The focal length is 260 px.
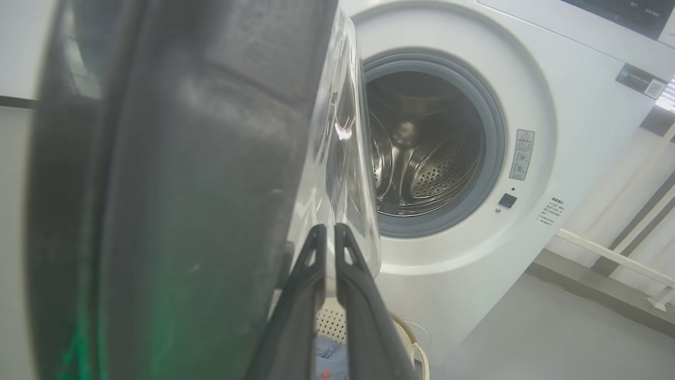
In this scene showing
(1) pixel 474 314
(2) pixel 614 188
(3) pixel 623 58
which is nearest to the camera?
(3) pixel 623 58

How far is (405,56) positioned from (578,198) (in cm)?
35.9

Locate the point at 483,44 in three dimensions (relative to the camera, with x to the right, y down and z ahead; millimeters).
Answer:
(215, -238, 375)

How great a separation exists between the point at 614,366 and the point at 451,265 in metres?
0.956

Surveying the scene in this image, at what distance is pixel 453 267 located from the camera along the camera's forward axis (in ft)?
1.657

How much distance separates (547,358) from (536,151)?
78.5cm

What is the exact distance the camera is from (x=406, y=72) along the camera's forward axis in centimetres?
41.8

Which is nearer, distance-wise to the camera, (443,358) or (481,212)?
(481,212)

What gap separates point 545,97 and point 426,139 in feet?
0.592

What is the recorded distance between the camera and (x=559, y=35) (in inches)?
13.35

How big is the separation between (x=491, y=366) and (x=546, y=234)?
491 millimetres

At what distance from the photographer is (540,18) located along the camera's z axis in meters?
0.339

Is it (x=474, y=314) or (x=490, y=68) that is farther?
(x=474, y=314)

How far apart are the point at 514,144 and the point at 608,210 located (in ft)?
4.379

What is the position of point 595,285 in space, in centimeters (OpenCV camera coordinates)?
(129.1, 40.8, 125.4)

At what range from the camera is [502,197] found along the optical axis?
0.453 metres

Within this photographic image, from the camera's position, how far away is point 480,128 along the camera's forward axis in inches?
16.61

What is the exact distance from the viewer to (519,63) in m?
0.370

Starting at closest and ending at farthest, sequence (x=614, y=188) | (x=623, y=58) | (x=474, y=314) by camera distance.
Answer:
(x=623, y=58) → (x=474, y=314) → (x=614, y=188)

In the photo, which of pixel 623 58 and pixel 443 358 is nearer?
pixel 623 58

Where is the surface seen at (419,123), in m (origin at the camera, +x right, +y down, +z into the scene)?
(0.143, -0.143, 0.459)

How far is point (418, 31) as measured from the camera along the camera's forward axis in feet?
1.284

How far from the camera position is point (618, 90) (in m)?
0.342
